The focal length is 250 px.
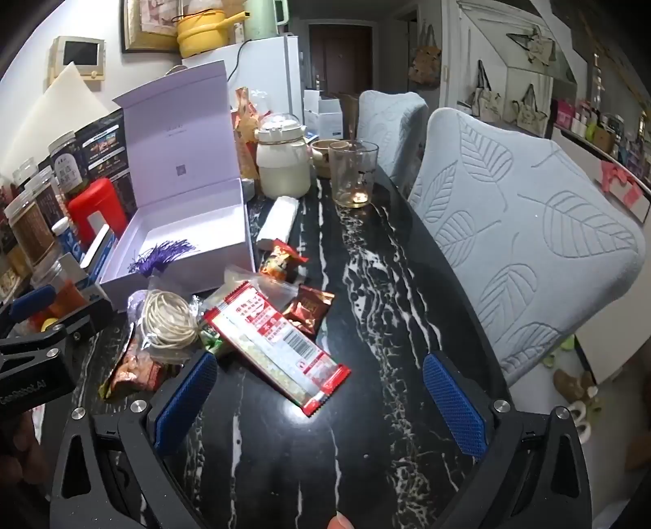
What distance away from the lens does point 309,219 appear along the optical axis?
1.358ft

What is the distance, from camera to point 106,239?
28.2 cm

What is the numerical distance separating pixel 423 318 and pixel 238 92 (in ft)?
1.75

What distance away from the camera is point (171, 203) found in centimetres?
40.9

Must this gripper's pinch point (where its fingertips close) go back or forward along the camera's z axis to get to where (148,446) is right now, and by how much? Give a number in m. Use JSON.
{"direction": "back", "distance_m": 0.085}

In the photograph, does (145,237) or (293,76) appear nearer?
(145,237)

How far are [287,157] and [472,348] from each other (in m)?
0.39

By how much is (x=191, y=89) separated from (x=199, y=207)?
0.806 feet

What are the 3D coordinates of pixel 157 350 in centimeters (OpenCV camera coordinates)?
(-14.7, 6.6, 18.4)

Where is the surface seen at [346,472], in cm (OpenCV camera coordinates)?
(2.1, 15.7, 15.7)

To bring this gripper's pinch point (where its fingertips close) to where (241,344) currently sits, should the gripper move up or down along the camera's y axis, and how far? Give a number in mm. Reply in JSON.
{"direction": "down", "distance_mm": 25}

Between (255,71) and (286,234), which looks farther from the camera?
(255,71)

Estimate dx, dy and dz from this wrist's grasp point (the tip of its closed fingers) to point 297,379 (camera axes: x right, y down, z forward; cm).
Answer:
(-2.2, 5.3, 7.7)

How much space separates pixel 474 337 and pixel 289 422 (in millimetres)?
216

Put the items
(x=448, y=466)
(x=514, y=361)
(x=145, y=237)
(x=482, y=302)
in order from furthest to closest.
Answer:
(x=145, y=237) > (x=482, y=302) > (x=514, y=361) > (x=448, y=466)

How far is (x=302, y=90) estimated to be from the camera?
33.44 inches

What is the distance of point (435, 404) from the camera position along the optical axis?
0.19 metres

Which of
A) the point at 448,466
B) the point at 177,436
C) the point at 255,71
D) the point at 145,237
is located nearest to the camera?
the point at 177,436

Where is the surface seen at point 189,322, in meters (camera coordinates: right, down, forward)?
(-0.139, 0.047, 0.236)

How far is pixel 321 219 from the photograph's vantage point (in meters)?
0.41

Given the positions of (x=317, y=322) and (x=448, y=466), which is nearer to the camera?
(x=448, y=466)

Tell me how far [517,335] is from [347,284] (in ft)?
0.77

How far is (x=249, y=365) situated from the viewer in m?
0.23

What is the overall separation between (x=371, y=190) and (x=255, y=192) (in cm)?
22.9

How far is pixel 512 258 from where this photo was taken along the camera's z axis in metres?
0.27

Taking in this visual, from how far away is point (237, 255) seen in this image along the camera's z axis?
0.941 feet

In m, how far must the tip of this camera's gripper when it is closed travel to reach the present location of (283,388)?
0.10
